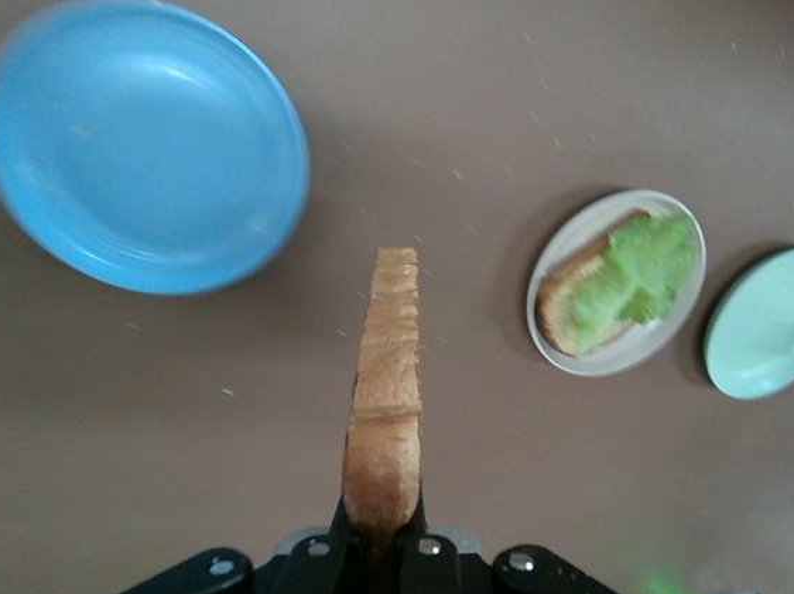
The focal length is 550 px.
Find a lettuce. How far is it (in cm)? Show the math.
Location: (647, 260)
Edges: (595, 345), (675, 218)
Apparent size = √((675 - 595)² + (345 - 218)²) = 150 px
Physical size ≈ 14.9 cm
Distance = focal length × physical size / apparent size = 550 × 14.9 / 150 = 54.6 cm
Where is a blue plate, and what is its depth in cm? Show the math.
Location: (141, 143)
Edges: (65, 260), (220, 28)
Apparent size = √((220 - 65)² + (260 - 28)²) = 279 px
Physical size ≈ 19.5 cm
Distance = focal length × physical size / apparent size = 550 × 19.5 / 279 = 38.4 cm
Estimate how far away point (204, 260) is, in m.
0.42
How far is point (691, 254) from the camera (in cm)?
56.2
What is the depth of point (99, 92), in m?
0.36
